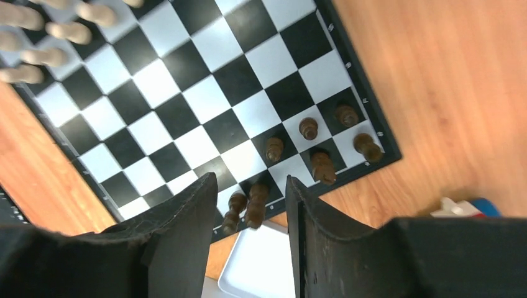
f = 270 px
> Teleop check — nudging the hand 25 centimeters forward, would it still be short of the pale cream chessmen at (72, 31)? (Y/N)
N
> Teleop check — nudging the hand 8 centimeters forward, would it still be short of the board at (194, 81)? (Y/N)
Y
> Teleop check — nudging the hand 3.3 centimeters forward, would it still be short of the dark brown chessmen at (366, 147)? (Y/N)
Y
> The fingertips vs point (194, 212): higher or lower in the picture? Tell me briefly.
The fingertips are higher in the picture.
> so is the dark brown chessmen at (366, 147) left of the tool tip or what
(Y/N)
N
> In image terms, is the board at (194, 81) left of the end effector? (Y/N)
Y
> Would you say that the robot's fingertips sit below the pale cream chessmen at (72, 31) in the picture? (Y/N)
Y.
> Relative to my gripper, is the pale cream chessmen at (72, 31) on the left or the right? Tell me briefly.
Left, judging by the image.
